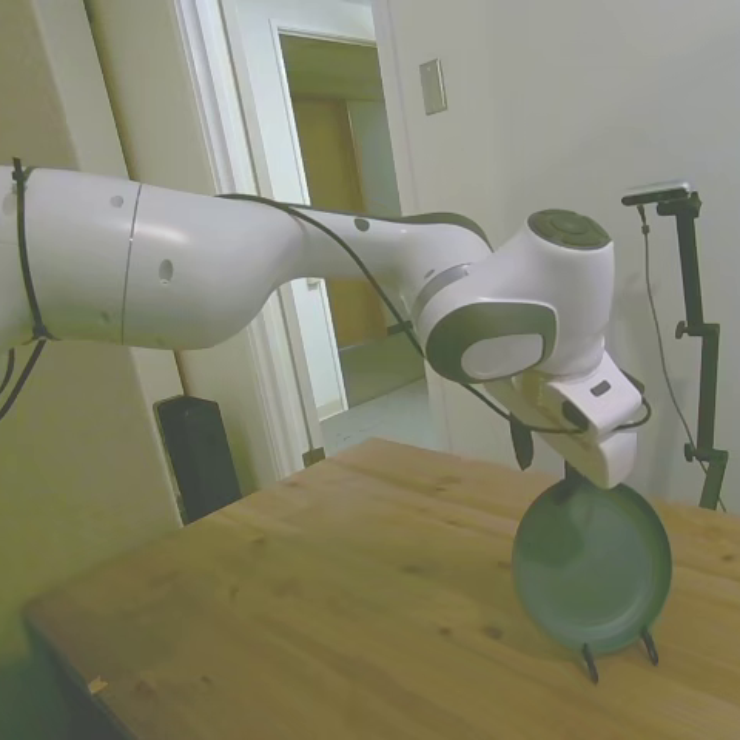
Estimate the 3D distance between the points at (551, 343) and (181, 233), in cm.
28.8
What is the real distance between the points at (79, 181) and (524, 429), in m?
0.490
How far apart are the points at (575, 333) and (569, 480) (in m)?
0.208
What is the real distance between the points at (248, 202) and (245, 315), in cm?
9.3
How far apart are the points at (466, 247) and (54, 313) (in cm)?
30.8
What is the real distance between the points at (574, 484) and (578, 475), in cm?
2.1
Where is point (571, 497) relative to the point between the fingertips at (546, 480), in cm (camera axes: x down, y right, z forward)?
1.0, 2.1, -4.7
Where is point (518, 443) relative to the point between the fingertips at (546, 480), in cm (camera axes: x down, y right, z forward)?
-4.6, -3.4, -1.0
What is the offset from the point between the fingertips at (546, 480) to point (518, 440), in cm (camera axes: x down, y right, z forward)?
-5.0, -3.5, -1.3
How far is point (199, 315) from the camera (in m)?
0.393
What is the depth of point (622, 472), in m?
0.588
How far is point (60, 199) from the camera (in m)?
0.354
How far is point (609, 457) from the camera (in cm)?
56.2
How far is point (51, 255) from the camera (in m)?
0.349
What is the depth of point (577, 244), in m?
0.473
